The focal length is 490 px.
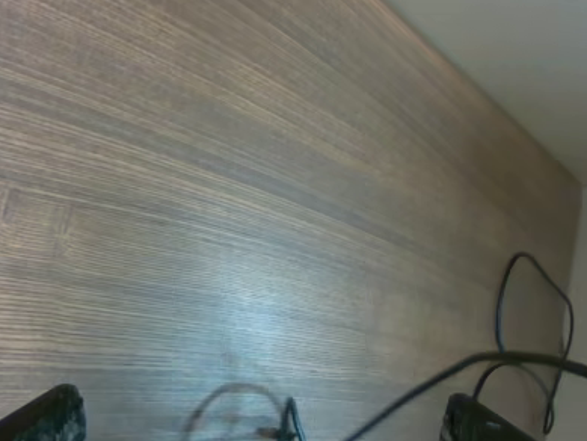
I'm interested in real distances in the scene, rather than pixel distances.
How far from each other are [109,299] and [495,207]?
1.829 ft

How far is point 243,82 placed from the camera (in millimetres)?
393

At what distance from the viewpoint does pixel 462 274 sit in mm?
642

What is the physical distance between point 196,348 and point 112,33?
9.05 inches

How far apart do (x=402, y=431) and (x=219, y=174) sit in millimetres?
382

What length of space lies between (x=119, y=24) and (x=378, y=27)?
280 mm

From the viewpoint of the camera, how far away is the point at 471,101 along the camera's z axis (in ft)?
2.106

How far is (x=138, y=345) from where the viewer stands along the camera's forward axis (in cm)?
33.5

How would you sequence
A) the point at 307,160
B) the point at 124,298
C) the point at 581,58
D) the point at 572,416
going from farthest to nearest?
the point at 572,416 > the point at 581,58 > the point at 307,160 > the point at 124,298

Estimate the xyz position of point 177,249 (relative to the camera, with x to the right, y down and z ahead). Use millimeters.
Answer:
(-86, 22, 356)

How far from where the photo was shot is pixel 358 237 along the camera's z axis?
49.6 centimetres

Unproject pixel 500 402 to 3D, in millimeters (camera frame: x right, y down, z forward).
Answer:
(309, 273, 735)

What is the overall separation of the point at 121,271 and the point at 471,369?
52.7cm

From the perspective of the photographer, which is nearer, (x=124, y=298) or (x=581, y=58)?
(x=124, y=298)

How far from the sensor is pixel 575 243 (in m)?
0.922

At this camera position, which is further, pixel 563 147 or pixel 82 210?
pixel 563 147

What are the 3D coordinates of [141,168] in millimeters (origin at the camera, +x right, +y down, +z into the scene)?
(-106, -36, 335)

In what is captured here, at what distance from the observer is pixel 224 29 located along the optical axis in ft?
1.241

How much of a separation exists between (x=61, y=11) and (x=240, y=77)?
0.139 metres

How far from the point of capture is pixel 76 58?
303 mm

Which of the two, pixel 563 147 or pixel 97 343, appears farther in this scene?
pixel 563 147

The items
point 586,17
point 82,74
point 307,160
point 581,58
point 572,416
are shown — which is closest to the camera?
point 82,74

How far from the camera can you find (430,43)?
57.2 centimetres
